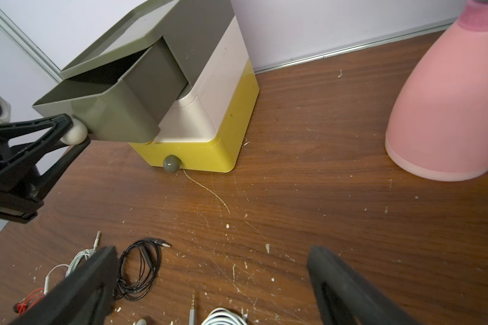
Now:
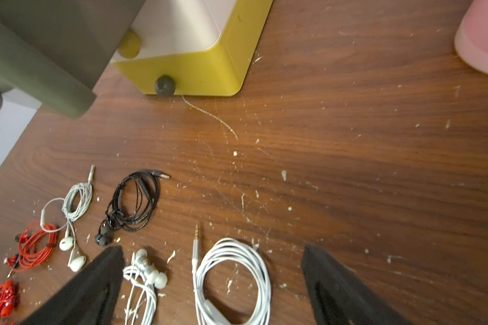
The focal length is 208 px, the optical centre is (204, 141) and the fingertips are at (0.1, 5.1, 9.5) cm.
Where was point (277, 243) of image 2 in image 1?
[262, 313]
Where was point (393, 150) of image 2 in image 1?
[349, 229]
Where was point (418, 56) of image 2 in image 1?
[362, 153]
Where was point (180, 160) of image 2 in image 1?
[180, 230]
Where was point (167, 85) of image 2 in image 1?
[173, 163]
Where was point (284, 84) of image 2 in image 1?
[266, 166]
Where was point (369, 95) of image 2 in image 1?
[330, 181]
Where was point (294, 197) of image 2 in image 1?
[276, 269]
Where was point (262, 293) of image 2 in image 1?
out of view
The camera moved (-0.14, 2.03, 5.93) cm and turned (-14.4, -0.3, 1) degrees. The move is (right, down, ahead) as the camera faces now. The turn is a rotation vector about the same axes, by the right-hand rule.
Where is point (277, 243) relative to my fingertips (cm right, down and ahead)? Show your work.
Match in image 1: (262, 313)
Lens distortion: small
Without the rotation = (262, 313) rotated by (14.4, 0.3, -1) degrees = (257, 238)
Parallax in x = 257 − 277 = -20 px
Pixels from centre = 257 − 204 = 53 px
Depth = (focal length × move right − pixels from centre × move ahead) ÷ parallax = (208 × (-0.14) − 53 × 5.93) ÷ (-20) = (-29.12 − 314.29) ÷ (-20) = -343.41 ÷ (-20) = 17.2 cm
Right of the camera ≈ 6.0 cm
Down from the camera ≈ 7.9 cm
Offset = (right, down, depth) − fingertips = (6.0, 7.9, 17.2) − (0.1, 5.1, 9.5) = (5.9, 2.8, 7.7) cm
Would closing now pinch that exact spot? no
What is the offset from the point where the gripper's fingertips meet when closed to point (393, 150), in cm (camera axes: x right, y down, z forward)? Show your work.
Match in image 1: (349, 229)
Lens distortion: small
Without the rotation = (349, 229) rotated by (14.4, 0.3, -1) degrees = (342, 170)
Parallax in x = 342 − 393 = -51 px
Pixels from centre = 342 − 204 = 138 px
Depth = (focal length × move right − pixels from centre × move ahead) ÷ parallax = (208 × (-0.14) − 138 × 5.93) ÷ (-51) = (-29.12 − 818.34) ÷ (-51) = -847.46 ÷ (-51) = 16.6 cm
Right of the camera = (x − centre x) × depth ÷ focal length = (393 − 204) × 16.6 ÷ 208 = 15.1 cm
Down from the camera = (y − centre y) × depth ÷ focal length = (150 − 141) × 16.6 ÷ 208 = 0.7 cm
Offset = (right, down, depth) − fingertips = (15.1, 0.7, 16.6) − (0.1, 5.1, 9.5) = (15.0, -4.4, 7.1) cm
Would closing now pinch that exact spot? no
